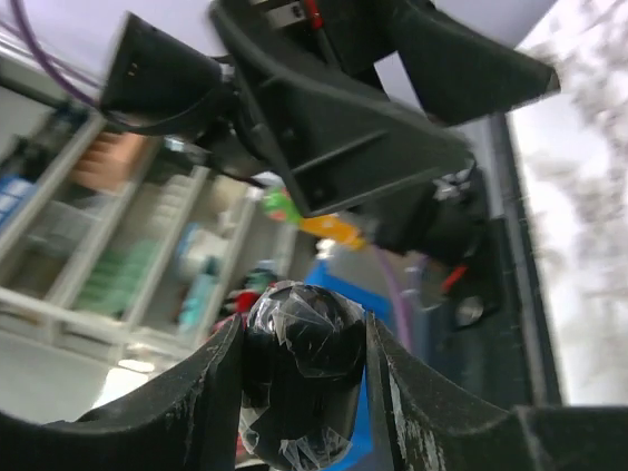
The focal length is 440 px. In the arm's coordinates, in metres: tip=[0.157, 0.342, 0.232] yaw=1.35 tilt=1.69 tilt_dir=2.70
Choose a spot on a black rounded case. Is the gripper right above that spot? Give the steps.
Black rounded case: at (302, 368)
Where the gripper would land: right of the image
Offset right in the image ≈ 0.005 m (as if seen from straight overhead; perspective puts the point's pixel left of the landing spot)
Offset up in the image ≈ -0.023 m
Image right, in the arm's axes = (cos(yaw), sin(yaw)) = (cos(1.35), sin(1.35)) = (0.219, 0.976)
Image up, in the arm's axes = (-sin(yaw), cos(yaw)) = (-0.976, 0.219)
Move = offset right · image right + offset up · image up = 0.005 · (0.219, 0.976) + (-0.023) · (-0.976, 0.219) = (0.024, 0.000) m
Goal = tip + move = (0.157, 0.342) + (0.024, 0.000) = (0.181, 0.342) m
Distance to move = √(0.024² + 0.000²) = 0.024 m
Lined up (within 0.02 m)? 0.024 ≥ 0.02, so no
